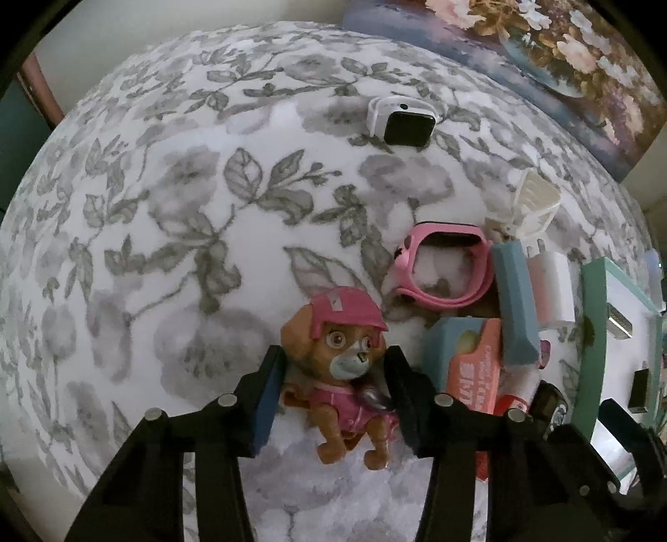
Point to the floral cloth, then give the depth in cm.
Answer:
(166,233), 13.6 cm

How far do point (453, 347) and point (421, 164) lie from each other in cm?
12.9

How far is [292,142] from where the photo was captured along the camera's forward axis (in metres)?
0.159

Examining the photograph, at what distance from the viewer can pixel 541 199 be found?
0.350ft

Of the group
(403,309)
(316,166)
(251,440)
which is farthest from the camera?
(316,166)

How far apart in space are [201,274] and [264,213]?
2.00 inches

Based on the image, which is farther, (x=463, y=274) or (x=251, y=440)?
(x=463, y=274)

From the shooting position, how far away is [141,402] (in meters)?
0.108

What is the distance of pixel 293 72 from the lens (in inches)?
7.45

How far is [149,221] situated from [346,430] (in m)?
0.173

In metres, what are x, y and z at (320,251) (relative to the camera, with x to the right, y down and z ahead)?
(-0.006, -0.019, 0.139)

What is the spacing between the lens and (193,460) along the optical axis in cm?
10.3

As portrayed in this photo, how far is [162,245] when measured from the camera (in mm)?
134

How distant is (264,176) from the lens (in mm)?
150

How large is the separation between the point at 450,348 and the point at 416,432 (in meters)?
0.049

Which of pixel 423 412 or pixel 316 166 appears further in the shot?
pixel 316 166

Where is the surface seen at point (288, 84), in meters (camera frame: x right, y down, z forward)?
(-0.041, -0.188, 0.182)

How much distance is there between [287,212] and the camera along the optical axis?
14.4 cm
